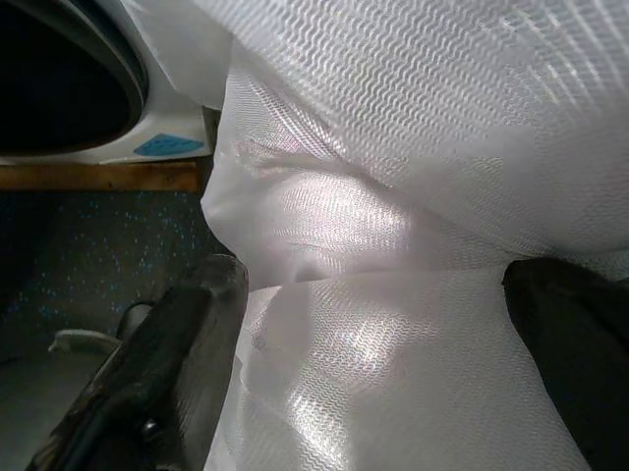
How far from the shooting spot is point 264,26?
0.215 ft

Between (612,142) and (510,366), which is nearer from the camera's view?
(612,142)

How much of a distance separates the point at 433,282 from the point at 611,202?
0.048 m

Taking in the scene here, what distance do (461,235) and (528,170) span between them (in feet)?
0.113

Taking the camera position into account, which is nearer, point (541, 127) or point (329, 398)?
point (541, 127)

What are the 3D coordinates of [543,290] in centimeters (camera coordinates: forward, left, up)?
(8.3, -4.7, -1.2)

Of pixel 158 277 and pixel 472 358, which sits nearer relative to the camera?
pixel 472 358

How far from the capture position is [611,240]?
84mm

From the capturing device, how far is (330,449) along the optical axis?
94 millimetres

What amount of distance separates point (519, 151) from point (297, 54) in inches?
1.71

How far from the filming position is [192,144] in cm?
63.9

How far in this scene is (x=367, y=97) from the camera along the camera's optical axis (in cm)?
6.9

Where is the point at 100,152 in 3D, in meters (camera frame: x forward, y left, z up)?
(0.628, 0.347, 0.128)

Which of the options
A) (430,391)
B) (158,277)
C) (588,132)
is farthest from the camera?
(158,277)

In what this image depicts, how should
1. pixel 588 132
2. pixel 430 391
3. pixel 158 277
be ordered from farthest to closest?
pixel 158 277, pixel 430 391, pixel 588 132

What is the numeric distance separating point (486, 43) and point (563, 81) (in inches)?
0.60

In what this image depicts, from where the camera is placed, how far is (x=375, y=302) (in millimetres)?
111

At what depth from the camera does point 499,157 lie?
0.246 ft

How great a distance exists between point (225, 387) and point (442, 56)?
0.078 m

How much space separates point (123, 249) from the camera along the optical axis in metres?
0.615

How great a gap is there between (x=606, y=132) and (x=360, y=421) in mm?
78

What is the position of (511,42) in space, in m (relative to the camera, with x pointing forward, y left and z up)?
(0.062, -0.030, 0.030)

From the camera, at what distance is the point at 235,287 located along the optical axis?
0.086m
